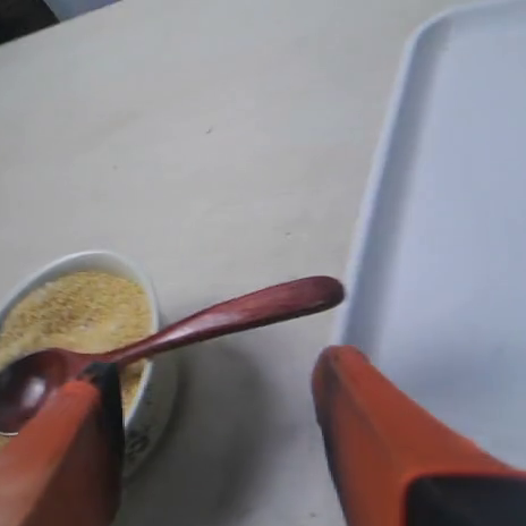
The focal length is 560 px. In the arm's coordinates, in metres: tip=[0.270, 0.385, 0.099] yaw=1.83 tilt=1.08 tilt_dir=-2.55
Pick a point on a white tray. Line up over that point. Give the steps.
White tray: at (463, 308)
Going straight down, the gripper lands at: (383, 512)
Offset right in the picture: about 0.045 m
Offset up in the picture: about 0.073 m
Picture right, in the arm's axes = (cos(yaw), sin(yaw)) = (cos(1.83), sin(1.83)) = (-0.256, 0.967)
Picture up, in the arm's axes = (-sin(yaw), cos(yaw)) = (-0.967, -0.256)
Move = offset right * picture right + offset up * picture up = 0.045 * (-0.256, 0.967) + 0.073 * (-0.967, -0.256) = (-0.082, 0.025) m
Target = tip + move = (0.270, 0.385) + (-0.082, 0.025) = (0.188, 0.410) m
Length of the move = sqrt((-0.082)^2 + 0.025^2) = 0.086 m
Lined up already (within 0.02 m)? 0.086 >= 0.02, so no
